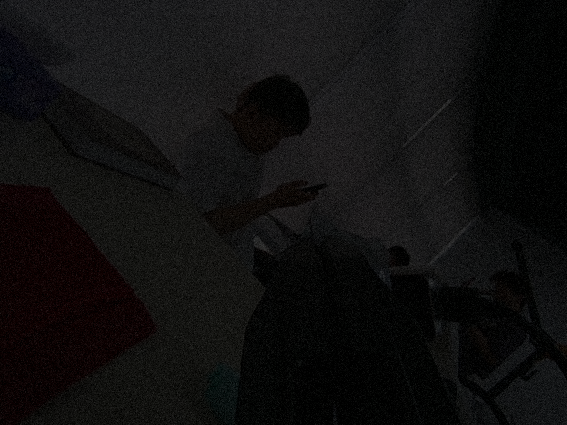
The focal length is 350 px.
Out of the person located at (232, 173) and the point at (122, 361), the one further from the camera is the person located at (232, 173).
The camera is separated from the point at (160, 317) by 35cm.
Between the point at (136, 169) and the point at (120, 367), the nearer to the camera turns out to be the point at (120, 367).
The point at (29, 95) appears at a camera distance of 44cm.
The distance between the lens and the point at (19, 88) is 43cm.
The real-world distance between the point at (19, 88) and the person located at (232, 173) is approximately 61cm.
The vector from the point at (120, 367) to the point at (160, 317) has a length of 9cm.
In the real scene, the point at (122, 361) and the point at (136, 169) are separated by 44cm, point to point.
